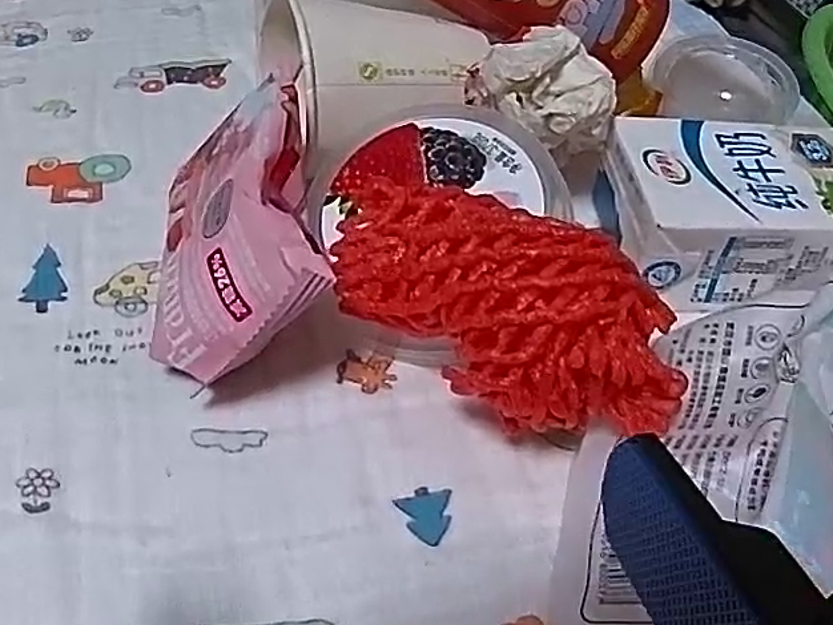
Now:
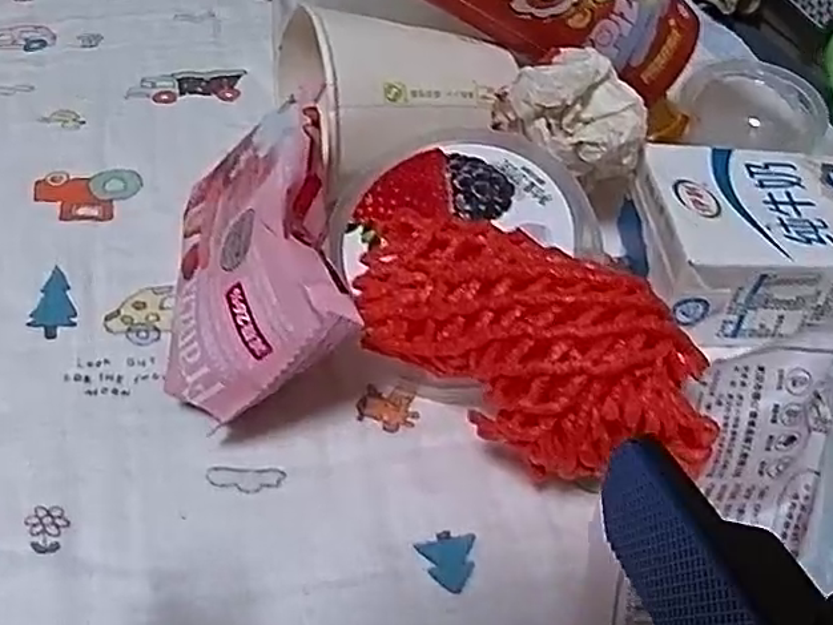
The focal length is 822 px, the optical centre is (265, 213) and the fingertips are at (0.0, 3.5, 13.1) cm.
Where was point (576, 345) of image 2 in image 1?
[541, 295]
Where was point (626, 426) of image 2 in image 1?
[592, 374]
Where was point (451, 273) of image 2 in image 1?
[422, 234]
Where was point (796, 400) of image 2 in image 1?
[765, 355]
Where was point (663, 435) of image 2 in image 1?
[630, 384]
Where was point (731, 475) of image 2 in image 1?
[701, 426]
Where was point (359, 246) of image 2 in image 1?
[337, 216]
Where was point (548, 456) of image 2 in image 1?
[520, 408]
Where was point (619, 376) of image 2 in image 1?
[583, 326]
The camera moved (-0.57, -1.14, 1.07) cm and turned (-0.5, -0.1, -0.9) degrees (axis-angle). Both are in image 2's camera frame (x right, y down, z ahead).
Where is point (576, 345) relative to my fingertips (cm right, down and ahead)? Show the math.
Same point in image 1: (541, 295)
Lens distortion: too large to triangulate
Estimated depth ≈ 18.1 cm
Right of the camera ≈ 7.3 cm
Down from the camera ≈ 3.1 cm
From the fingertips = (right, down, depth) - fingertips = (7.3, 3.1, 18.1) - (0.0, 3.5, 13.1) = (7.3, -0.4, 5.0) cm
Would the fingertips close on that exact spot? no
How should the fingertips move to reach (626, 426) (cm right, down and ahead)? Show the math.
Same point in image 1: (592, 374)
Lens distortion: too large to triangulate
Estimated depth ≈ 17.6 cm
Right of the camera ≈ 8.5 cm
Down from the camera ≈ 5.0 cm
From the fingertips = (right, down, depth) - fingertips = (8.5, 5.0, 17.6) - (0.0, 3.5, 13.1) = (8.5, 1.5, 4.5) cm
Would the fingertips close on that exact spot? no
